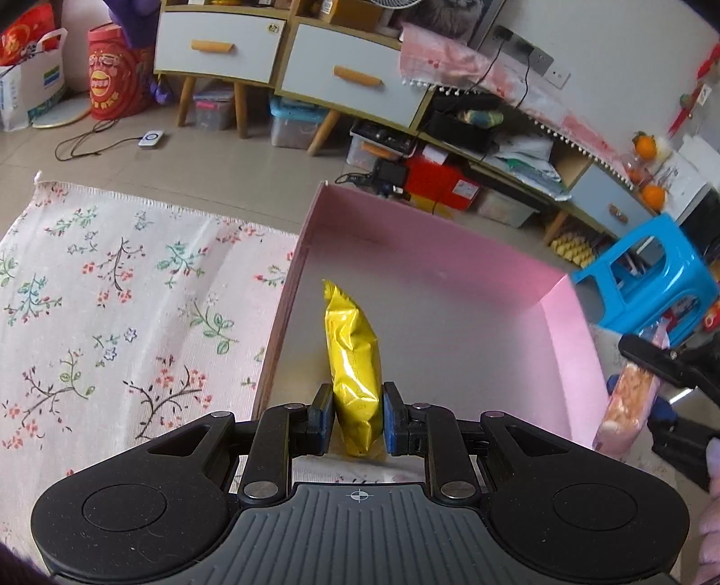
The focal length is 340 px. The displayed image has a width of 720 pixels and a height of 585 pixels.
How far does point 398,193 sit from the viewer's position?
757 mm

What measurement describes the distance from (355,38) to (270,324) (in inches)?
29.94

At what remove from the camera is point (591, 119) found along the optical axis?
87.0cm

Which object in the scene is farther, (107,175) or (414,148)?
(414,148)

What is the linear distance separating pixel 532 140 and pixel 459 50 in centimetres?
35.2

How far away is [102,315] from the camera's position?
0.558ft

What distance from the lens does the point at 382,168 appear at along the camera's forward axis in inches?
28.82

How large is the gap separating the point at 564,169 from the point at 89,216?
1169 millimetres

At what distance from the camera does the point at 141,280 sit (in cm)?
19.3

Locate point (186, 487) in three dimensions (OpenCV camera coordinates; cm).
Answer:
(-3.6, 3.6, 5.5)

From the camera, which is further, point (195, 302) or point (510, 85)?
point (510, 85)

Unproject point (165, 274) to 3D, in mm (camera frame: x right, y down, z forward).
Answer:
(-134, -25, 202)

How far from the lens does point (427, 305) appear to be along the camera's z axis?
0.257 metres

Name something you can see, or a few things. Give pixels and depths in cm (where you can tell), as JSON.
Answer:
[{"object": "yellow foil snack packet", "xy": [353, 369], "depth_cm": 13.0}, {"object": "blue plastic stool", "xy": [647, 279]}, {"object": "open pink box", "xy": [571, 360], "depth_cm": 24.4}, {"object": "floral cloth", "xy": [112, 305], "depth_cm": 17.6}]

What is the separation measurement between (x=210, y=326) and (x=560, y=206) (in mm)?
1077

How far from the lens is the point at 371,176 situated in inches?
29.39

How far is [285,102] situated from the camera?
80.1 cm

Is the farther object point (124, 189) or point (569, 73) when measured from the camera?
point (569, 73)
